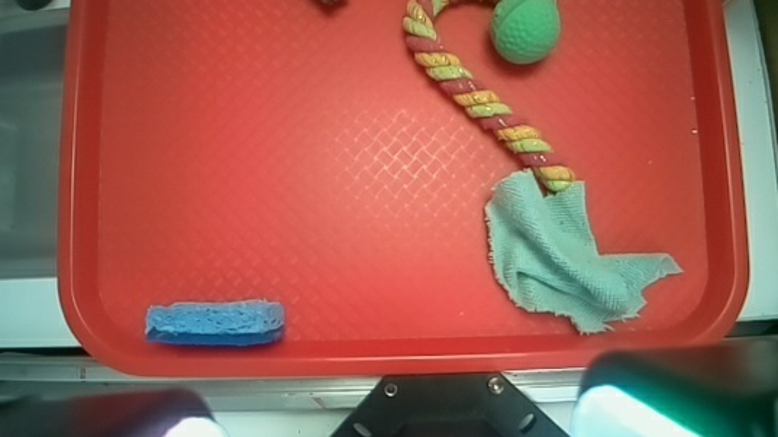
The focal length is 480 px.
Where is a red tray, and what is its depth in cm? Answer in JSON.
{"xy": [97, 190], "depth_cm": 28.8}
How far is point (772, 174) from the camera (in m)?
0.306
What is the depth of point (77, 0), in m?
0.285
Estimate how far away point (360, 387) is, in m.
0.284
